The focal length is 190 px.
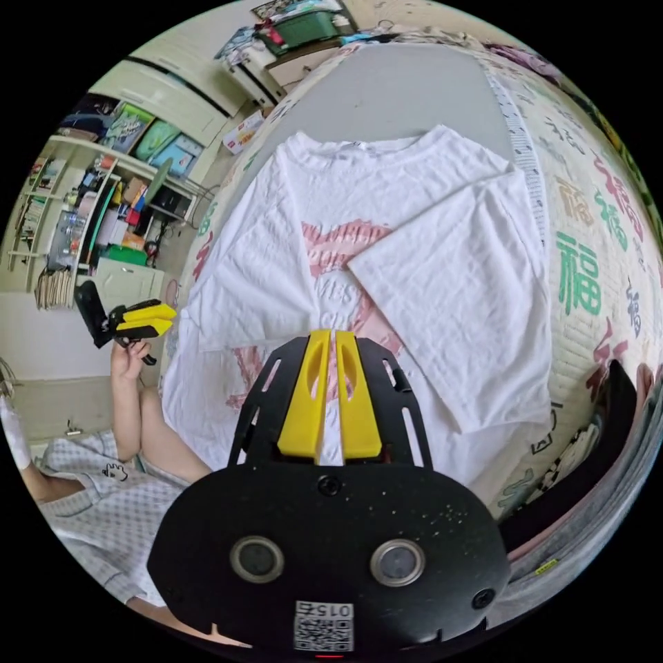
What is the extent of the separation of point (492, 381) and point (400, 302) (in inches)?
4.49

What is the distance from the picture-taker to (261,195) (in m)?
0.253

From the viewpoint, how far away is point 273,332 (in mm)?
229

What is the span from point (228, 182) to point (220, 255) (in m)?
0.242

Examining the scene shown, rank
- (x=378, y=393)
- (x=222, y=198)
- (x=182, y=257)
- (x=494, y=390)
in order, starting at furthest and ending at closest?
1. (x=182, y=257)
2. (x=222, y=198)
3. (x=494, y=390)
4. (x=378, y=393)

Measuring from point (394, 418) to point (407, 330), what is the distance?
120 millimetres

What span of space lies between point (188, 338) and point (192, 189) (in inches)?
72.73

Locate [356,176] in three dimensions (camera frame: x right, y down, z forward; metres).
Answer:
(0.030, -0.200, 0.193)

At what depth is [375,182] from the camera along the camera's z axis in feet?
0.605

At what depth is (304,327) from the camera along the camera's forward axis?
21.4 cm

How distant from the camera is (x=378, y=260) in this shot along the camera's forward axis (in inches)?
7.02

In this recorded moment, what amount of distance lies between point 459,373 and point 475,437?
7.2cm

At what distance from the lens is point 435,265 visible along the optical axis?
160 millimetres

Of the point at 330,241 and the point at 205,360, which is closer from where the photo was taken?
the point at 330,241

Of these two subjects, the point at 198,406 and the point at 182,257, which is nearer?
the point at 198,406

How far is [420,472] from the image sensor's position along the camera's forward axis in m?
0.046

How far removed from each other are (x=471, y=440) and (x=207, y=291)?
42.1cm

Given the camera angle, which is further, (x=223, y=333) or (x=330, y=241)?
(x=223, y=333)

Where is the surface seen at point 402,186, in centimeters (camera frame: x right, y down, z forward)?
(8.0, -16.9, 17.3)

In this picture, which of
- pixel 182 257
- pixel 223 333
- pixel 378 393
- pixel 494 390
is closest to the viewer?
pixel 378 393

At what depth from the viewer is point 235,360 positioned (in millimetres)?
254

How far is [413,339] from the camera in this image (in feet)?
0.554

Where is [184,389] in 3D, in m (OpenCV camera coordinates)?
(-0.295, 0.106, 0.313)
